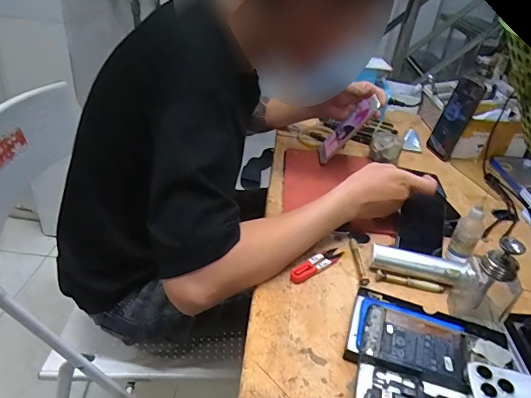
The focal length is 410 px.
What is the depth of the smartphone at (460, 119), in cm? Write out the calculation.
Edges: (474, 81), (435, 154)
Actual size across the view ~ 17.6 cm
Size in the image = sqrt((474 - 435)**2 + (154 - 81)**2) = 83 px
Distance = focal length * actual size / size in the image = 410 * 17.6 / 83 = 86.9 cm
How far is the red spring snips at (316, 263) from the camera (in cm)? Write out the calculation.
Edges: (290, 281), (343, 251)
Actual size across the view ~ 8.4 cm
Size in the image = sqrt((343 - 290)**2 + (281 - 251)**2) = 61 px
Distance = focal length * actual size / size in the image = 410 * 8.4 / 61 = 56.5 cm
